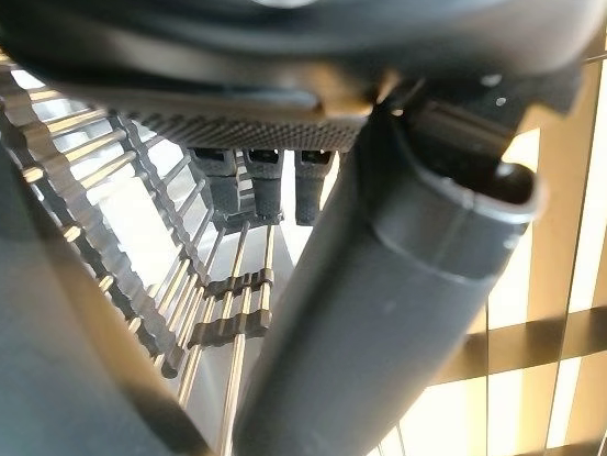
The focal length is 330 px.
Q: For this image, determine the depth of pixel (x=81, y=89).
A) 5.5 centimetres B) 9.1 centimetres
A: A
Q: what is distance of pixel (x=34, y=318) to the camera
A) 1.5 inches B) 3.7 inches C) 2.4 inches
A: C
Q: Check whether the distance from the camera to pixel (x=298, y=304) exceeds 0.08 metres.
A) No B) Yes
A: A
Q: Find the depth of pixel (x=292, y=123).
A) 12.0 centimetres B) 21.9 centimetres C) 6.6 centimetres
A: C
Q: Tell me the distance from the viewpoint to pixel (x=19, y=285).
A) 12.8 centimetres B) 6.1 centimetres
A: B
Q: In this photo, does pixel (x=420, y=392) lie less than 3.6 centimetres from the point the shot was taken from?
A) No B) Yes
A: A
